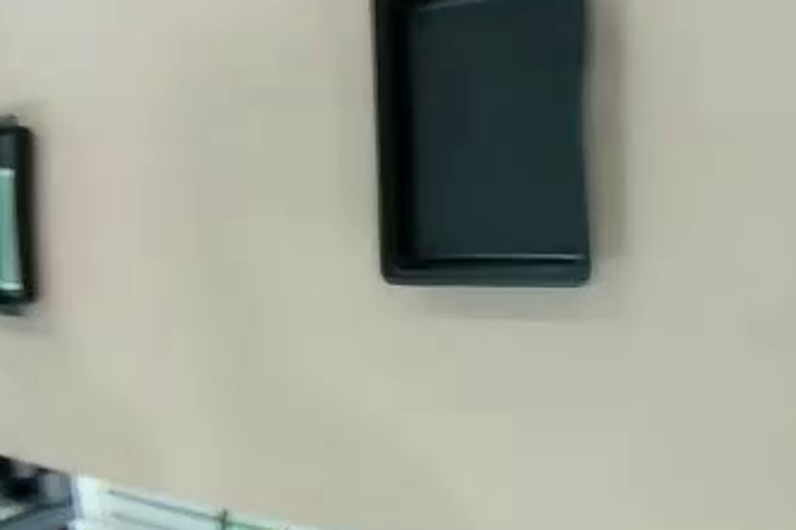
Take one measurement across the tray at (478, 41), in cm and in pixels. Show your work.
True span: about 12.5 cm
Edge pixels: (378, 119), (582, 116)
Span in pixels = sqrt((582 - 378)^2 + (119 - 116)^2) = 204 px
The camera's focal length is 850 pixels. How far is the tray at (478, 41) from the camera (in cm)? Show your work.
Distance = focal length * true span / span in pixels = 850 * 12.5 / 204 = 52.1 cm
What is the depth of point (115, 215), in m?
0.666
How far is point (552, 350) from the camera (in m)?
0.514
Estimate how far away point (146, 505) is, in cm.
90.9
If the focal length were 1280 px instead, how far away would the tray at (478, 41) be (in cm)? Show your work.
Distance = focal length * true span / span in pixels = 1280 * 12.5 / 204 = 78.4 cm
